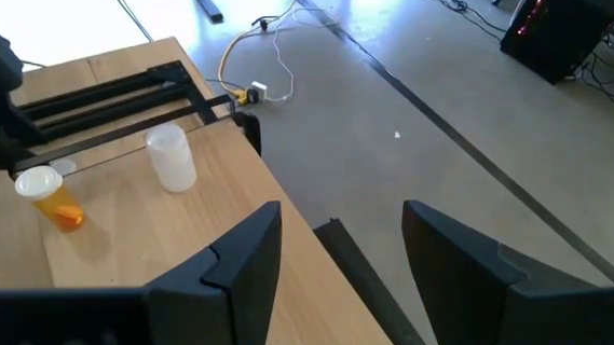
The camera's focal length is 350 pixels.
I'm aiming for the small yellow bottle: left or right from here?
Options: right | left
Answer:
left
what is distance of the small yellow bottle to the camera
Options: 0.479 m | 0.252 m | 0.913 m
Answer:
0.252 m
